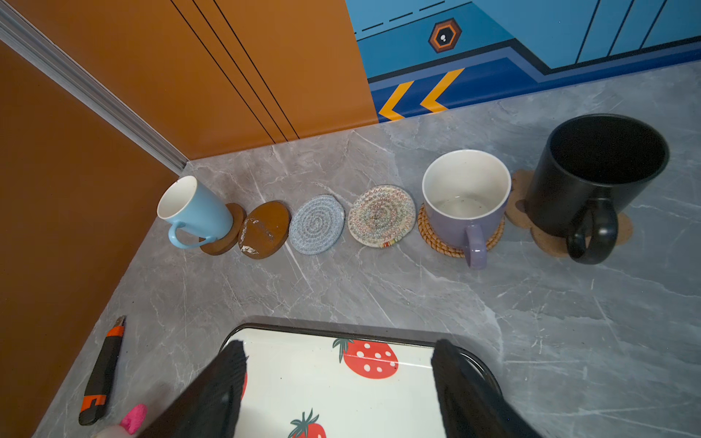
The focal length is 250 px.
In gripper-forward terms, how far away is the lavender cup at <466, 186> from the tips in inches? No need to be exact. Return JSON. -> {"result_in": 9}
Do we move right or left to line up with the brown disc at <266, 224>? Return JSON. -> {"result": "left"}
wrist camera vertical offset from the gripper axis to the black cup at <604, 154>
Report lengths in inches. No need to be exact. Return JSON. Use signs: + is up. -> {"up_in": 1}
